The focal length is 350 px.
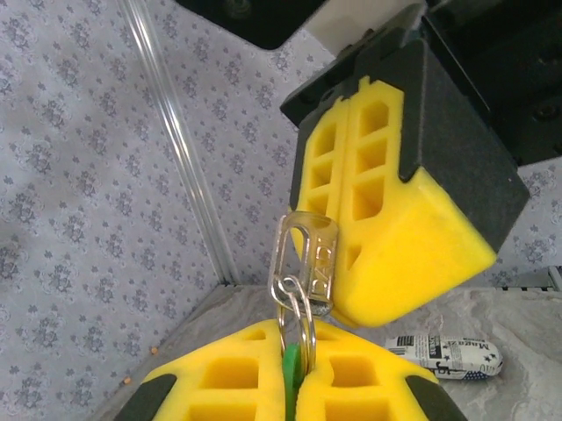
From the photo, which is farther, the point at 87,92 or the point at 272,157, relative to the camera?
the point at 272,157

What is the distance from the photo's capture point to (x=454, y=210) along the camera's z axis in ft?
0.259

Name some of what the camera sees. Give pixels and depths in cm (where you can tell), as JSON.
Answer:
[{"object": "bright-green flat key", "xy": [290, 378], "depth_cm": 6.6}, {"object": "silver key", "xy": [309, 254], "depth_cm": 8.5}, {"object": "wire keyring", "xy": [305, 326]}]

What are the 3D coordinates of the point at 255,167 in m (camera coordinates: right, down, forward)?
(-0.070, -0.100, 0.802)

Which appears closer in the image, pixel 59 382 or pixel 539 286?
pixel 59 382

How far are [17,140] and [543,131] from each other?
67.2 cm

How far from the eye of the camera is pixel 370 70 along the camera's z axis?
101 mm

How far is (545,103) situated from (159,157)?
791 mm

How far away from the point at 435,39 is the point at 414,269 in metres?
0.068

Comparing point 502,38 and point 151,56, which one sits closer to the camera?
point 502,38

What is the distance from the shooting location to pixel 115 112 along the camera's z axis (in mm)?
700

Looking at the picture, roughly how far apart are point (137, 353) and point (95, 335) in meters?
0.107

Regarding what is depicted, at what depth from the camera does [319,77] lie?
0.426ft

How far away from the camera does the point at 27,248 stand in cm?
53.9

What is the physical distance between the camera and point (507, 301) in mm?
578

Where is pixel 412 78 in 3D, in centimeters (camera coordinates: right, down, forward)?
(3.1, -3.3, 8.5)

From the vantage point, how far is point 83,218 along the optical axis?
625 mm

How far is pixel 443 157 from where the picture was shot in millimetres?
80
